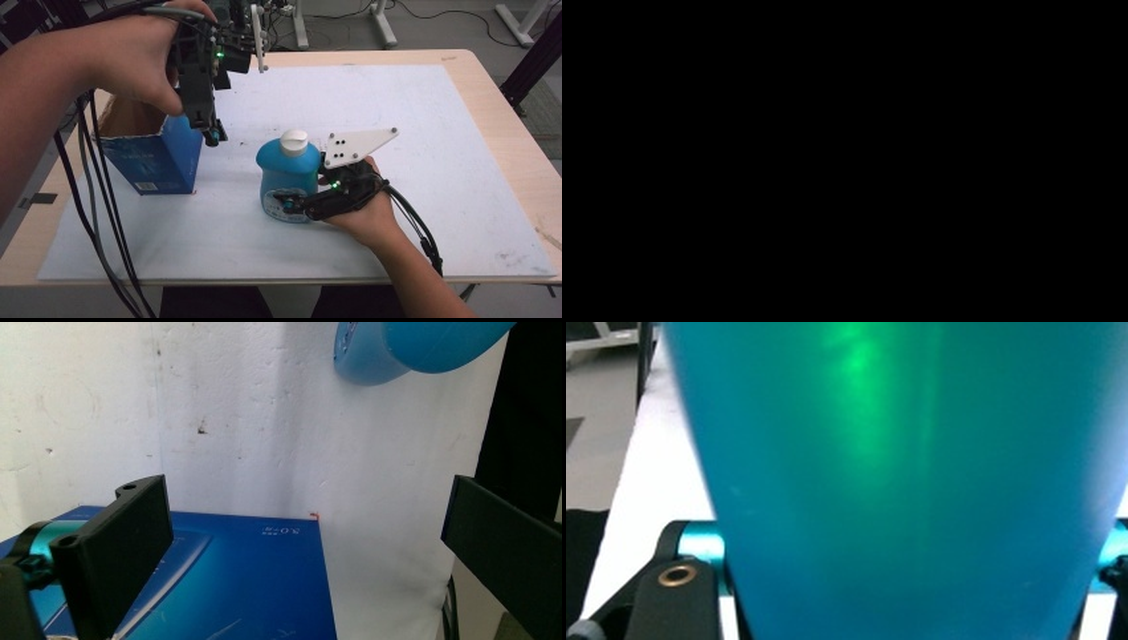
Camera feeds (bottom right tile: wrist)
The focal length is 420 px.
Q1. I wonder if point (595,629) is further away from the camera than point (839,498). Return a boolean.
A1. true

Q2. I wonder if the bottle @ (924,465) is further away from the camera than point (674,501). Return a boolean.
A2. false

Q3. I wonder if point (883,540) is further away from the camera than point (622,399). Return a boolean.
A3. false

